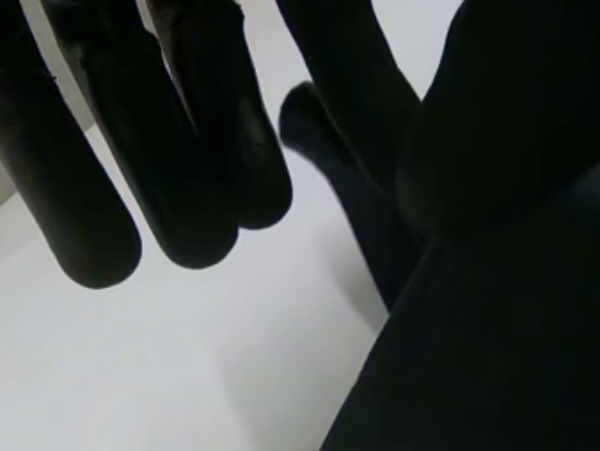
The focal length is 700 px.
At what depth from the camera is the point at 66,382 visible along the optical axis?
40.2cm

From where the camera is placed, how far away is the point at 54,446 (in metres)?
0.36

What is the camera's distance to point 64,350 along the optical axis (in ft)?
1.41

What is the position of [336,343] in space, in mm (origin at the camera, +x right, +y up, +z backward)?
(15, -49, -288)

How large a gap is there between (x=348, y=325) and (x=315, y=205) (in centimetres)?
9.6

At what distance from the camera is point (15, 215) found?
694 millimetres

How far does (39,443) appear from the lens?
37.3 cm

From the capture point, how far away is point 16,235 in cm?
65.0

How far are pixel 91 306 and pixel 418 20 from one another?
10.94 inches

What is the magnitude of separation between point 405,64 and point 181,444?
252mm

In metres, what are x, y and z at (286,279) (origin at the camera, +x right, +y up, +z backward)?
(-0.007, -0.027, -0.339)

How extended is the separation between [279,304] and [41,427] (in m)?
0.17

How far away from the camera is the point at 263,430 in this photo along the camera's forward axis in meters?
0.28

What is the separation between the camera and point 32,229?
2.062ft

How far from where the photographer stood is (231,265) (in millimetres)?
379

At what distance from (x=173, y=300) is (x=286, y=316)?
96mm

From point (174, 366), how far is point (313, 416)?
4.12 inches

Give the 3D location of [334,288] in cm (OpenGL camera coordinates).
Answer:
(1.5, -2.9, -31.4)
